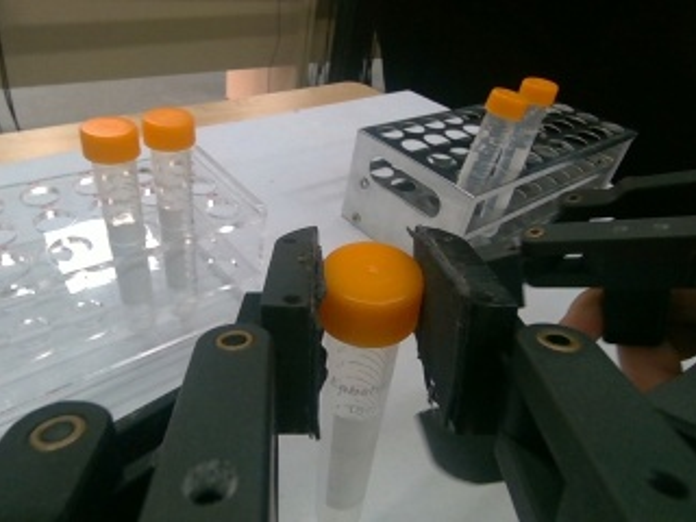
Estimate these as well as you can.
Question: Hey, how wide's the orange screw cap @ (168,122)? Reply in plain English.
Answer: The orange screw cap @ (168,122) is approximately 2 cm in width.

